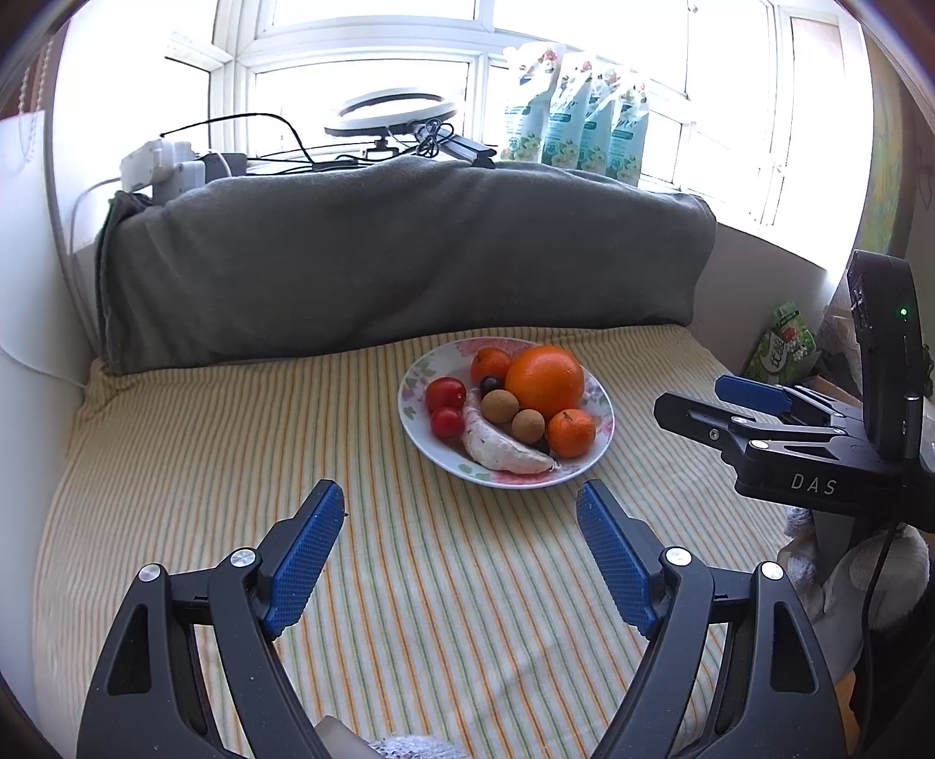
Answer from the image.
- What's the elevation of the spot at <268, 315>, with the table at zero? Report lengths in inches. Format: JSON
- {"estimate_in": 2.4}
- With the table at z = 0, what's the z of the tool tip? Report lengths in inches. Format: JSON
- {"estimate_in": 4.2}
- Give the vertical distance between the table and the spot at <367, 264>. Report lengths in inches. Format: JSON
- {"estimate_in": 4.0}
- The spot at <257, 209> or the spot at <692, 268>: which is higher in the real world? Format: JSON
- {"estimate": "spot at <257, 209>"}
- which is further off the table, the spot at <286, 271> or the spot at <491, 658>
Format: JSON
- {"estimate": "spot at <286, 271>"}
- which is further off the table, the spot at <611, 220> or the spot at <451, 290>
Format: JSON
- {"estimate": "spot at <611, 220>"}
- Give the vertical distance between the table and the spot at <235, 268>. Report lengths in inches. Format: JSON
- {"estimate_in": 4.6}
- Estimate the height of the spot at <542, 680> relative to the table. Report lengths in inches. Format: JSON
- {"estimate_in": 0.0}
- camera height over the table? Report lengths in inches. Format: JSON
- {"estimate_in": 8.5}
